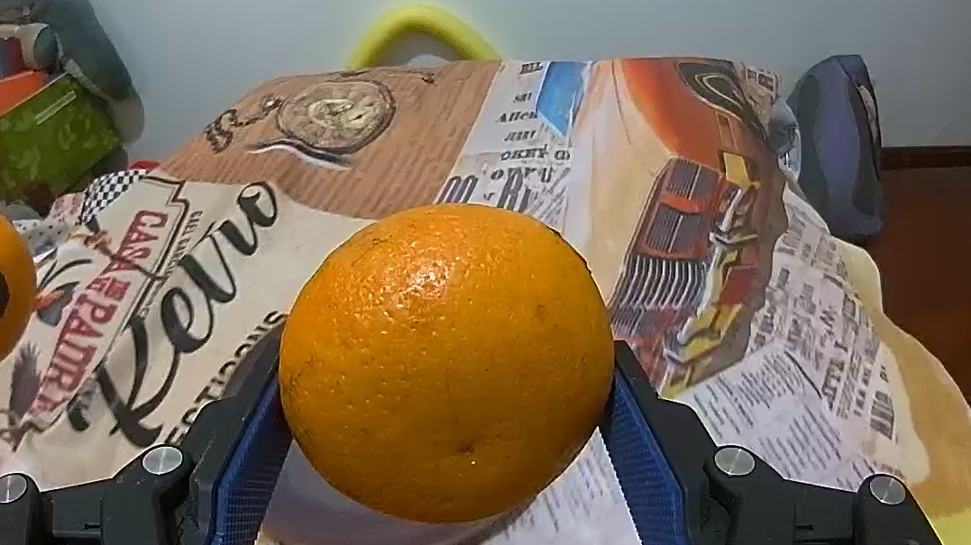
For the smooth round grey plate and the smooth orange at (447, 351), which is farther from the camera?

smooth round grey plate

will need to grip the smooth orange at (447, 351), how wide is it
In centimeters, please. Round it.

6

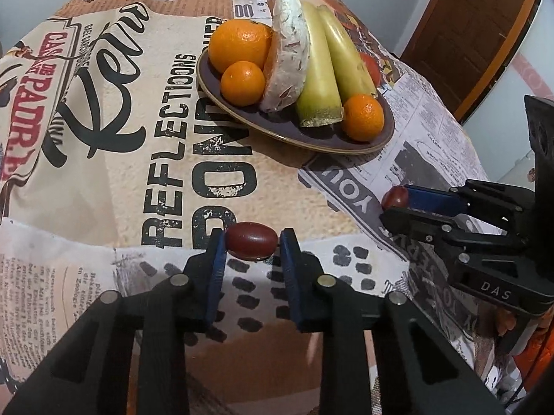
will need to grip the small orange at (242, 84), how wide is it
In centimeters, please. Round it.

3

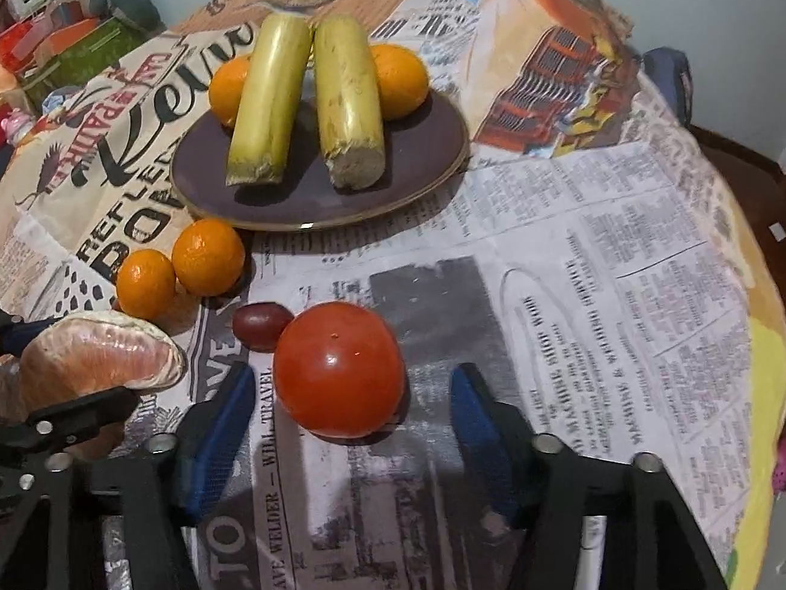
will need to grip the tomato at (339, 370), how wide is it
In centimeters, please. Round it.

5

